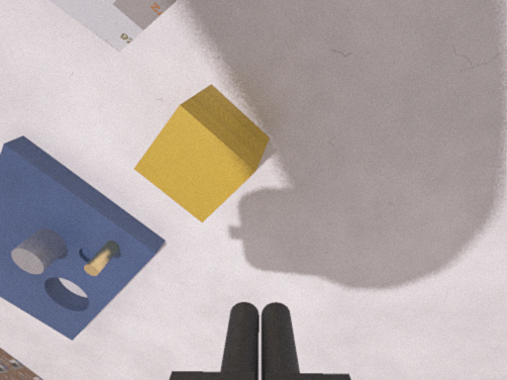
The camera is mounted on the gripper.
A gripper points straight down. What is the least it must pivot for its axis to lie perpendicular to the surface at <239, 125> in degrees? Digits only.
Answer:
90
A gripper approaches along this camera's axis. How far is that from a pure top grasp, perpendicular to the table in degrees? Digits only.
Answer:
32
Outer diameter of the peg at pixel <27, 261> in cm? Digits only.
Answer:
2.2
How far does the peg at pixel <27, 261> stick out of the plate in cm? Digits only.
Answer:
2.1
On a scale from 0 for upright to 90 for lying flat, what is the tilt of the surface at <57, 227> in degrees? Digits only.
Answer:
88
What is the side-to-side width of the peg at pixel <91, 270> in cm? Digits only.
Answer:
0.9
